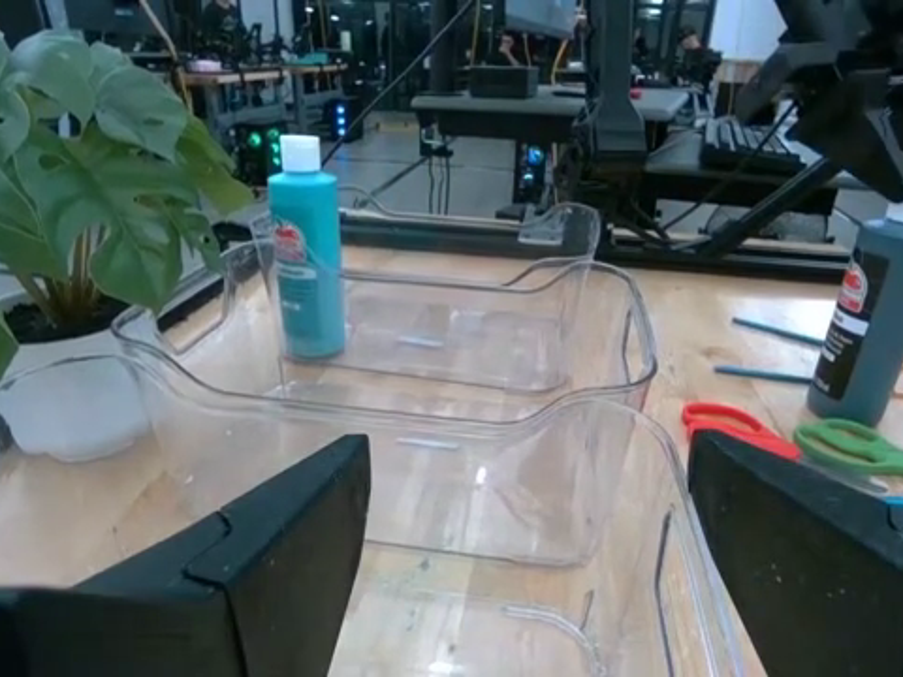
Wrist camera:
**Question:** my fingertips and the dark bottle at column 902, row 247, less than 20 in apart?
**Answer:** yes

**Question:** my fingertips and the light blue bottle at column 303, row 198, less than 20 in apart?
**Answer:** yes

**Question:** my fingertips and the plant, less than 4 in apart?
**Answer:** no

